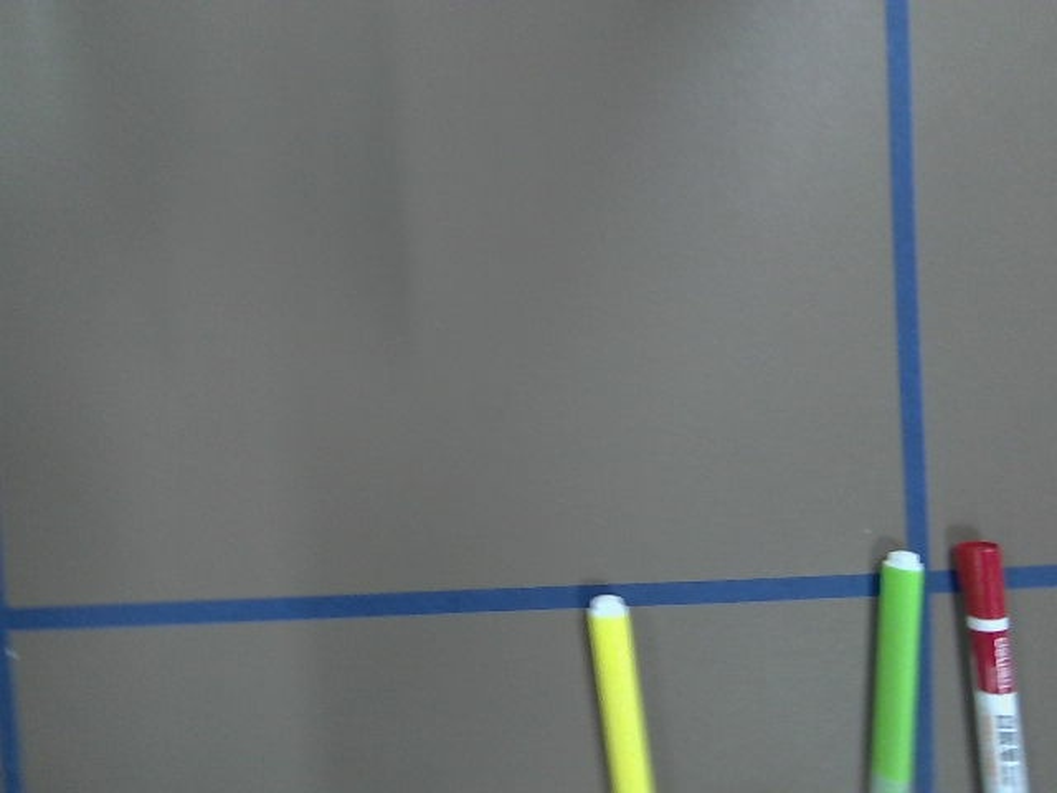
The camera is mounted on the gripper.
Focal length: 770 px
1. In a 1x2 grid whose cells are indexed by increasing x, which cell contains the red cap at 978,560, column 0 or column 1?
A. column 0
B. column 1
B. column 1
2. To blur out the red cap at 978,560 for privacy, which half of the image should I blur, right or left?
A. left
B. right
B. right
